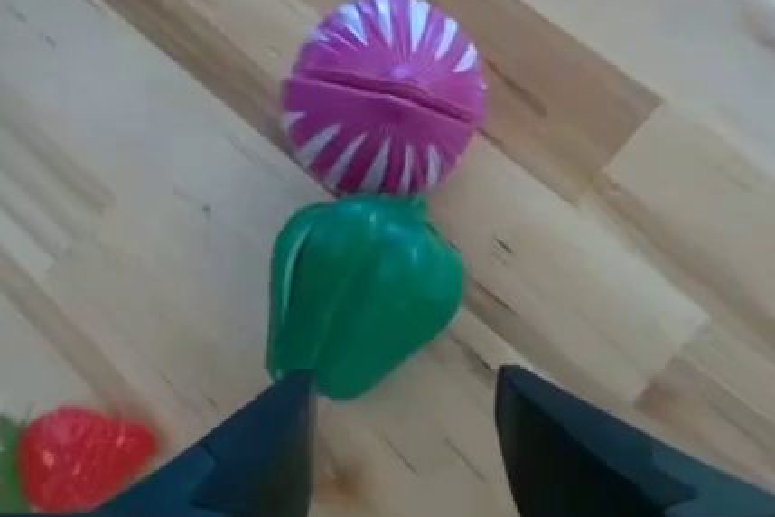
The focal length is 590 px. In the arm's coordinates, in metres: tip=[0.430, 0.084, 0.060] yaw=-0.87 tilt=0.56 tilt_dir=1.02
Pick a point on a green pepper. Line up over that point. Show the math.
Green pepper: at (365, 299)
Going straight down, the gripper lands at: (441, 395)
Error right in the image: about -0.015 m
Error up in the image: about 0.023 m
Image right, in the arm's axes = (cos(yaw), sin(yaw)) = (cos(-0.87), sin(-0.87)) = (0.645, -0.764)
Image up, in the arm's axes = (-sin(yaw), cos(yaw)) = (0.764, 0.645)
Move = error right * image right + error up * image up = -0.015 * (0.645, -0.764) + 0.023 * (0.764, 0.645) = (0.008, 0.026) m
Target = tip + move = (0.430, 0.084) + (0.008, 0.026) = (0.438, 0.110) m
Distance to move = sqrt(0.008^2 + 0.026^2) = 0.027 m
Lined up to begin with (within 0.02 m)? 0.027 >= 0.02, so no
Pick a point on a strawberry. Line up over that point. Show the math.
Strawberry: at (87, 456)
Going straight down, the gripper lands at: (441, 395)
Error right in the image: about -0.096 m
Error up in the image: about -0.017 m
Image right, in the arm's axes = (cos(yaw), sin(yaw)) = (cos(-0.87), sin(-0.87)) = (0.645, -0.764)
Image up, in the arm's axes = (-sin(yaw), cos(yaw)) = (0.764, 0.645)
Move = error right * image right + error up * image up = -0.096 * (0.645, -0.764) + (-0.017) * (0.764, 0.645) = (-0.075, 0.062) m
Target = tip + move = (0.430, 0.084) + (-0.075, 0.062) = (0.355, 0.146) m
Distance to move = sqrt((-0.075)^2 + 0.062^2) = 0.097 m
Lined up to begin with (within 0.02 m)? 0.097 >= 0.02, so no
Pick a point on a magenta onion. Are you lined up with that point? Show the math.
Magenta onion: at (383, 96)
Going straight down, the gripper lands at: (441, 395)
Error right in the image: about -0.010 m
Error up in the image: about 0.071 m
Image right, in the arm's axes = (cos(yaw), sin(yaw)) = (cos(-0.87), sin(-0.87)) = (0.645, -0.764)
Image up, in the arm's axes = (-sin(yaw), cos(yaw)) = (0.764, 0.645)
Move = error right * image right + error up * image up = -0.010 * (0.645, -0.764) + 0.071 * (0.764, 0.645) = (0.048, 0.053) m
Target = tip + move = (0.430, 0.084) + (0.048, 0.053) = (0.478, 0.137) m
Distance to move = sqrt(0.048^2 + 0.053^2) = 0.072 m
Lined up (within 0.02 m)? 0.072 >= 0.02, so no
